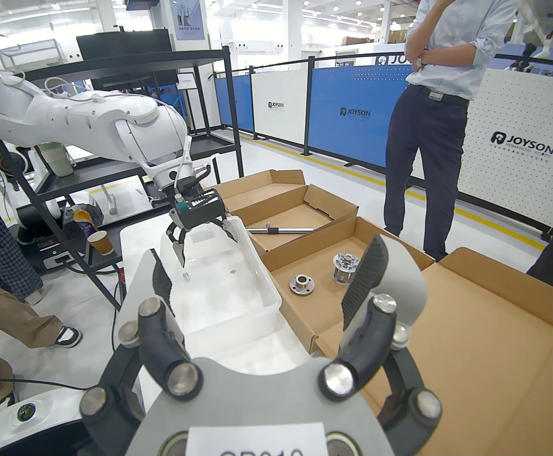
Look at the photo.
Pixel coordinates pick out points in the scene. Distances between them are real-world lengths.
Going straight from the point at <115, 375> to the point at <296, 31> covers four hundred eighty-six centimetres.
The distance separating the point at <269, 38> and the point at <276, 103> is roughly two hundred thirty-eight centimetres.
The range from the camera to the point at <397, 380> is seven centimetres.
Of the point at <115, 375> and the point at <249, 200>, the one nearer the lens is the point at <115, 375>.
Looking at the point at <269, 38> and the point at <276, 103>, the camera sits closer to the point at <276, 103>.
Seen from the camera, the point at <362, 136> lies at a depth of two hundred nineteen centimetres.
